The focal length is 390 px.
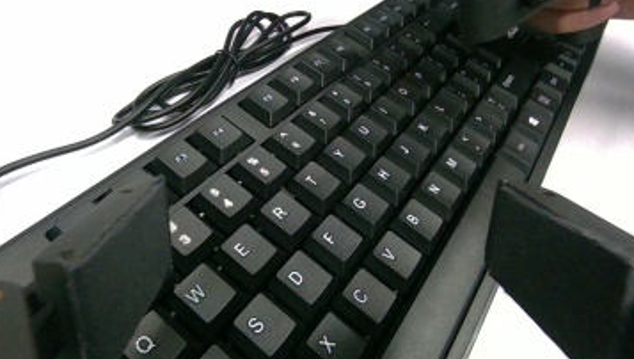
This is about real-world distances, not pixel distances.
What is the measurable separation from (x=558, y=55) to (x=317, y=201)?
0.207 m

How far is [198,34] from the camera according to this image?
0.219 metres

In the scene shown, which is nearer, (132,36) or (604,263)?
(604,263)

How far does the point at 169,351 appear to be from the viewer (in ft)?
0.328

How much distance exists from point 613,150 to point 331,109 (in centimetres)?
16.9

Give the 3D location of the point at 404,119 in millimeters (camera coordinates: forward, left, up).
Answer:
(179, -40, 27)

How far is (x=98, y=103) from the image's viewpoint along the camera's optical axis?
171mm

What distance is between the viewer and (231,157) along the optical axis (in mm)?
147

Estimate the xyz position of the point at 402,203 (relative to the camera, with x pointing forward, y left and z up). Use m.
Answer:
(0.156, -0.034, -0.009)

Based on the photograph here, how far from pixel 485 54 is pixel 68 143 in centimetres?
22.5

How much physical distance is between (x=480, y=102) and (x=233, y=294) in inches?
6.40

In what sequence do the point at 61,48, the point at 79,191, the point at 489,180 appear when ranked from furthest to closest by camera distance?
the point at 61,48
the point at 489,180
the point at 79,191

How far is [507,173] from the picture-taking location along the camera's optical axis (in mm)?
173

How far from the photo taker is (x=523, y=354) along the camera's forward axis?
141mm

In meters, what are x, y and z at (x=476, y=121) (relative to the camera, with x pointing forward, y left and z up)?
(0.189, -0.076, 0.028)

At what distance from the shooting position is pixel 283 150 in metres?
0.151

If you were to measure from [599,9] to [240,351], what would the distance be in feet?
0.761

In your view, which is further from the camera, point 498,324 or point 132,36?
point 132,36

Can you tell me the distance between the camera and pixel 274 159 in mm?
145

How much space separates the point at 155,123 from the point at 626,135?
26.3cm

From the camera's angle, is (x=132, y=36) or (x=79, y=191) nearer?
(x=79, y=191)

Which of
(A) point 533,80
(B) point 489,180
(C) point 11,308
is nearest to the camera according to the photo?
(C) point 11,308

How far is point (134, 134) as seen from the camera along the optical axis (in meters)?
0.165
